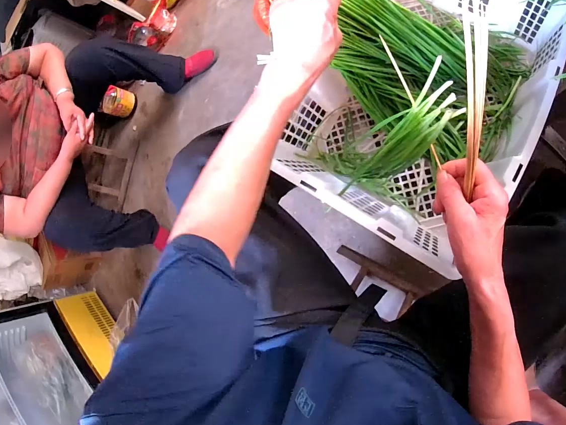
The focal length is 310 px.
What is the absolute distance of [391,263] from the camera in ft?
2.421

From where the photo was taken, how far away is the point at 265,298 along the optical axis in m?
0.400

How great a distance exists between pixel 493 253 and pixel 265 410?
0.783 feet

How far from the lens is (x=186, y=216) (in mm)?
303

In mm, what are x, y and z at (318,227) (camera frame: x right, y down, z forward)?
(97, 40, 840)

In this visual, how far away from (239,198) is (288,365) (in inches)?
6.70

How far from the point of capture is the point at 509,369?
0.767 ft

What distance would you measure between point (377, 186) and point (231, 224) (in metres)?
0.299

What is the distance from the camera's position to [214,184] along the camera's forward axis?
302 mm

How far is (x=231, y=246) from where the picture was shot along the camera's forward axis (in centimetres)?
32.1

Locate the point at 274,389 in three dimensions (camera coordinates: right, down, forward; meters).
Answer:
(-0.011, 0.142, 0.221)

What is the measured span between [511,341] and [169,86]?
109.5 cm

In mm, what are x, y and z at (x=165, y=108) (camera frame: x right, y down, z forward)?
(-448, -380, 1047)

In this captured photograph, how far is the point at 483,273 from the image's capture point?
0.237 meters

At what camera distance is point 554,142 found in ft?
1.491

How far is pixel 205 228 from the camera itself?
29.6cm
